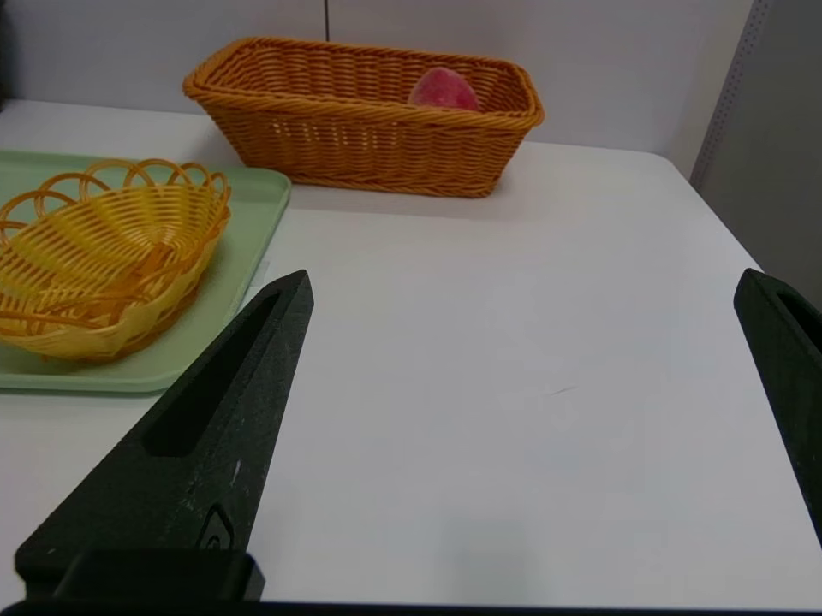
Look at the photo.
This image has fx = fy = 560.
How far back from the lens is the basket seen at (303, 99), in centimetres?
About 42.7 centimetres.
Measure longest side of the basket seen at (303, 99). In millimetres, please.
It measures roughly 255 millimetres.
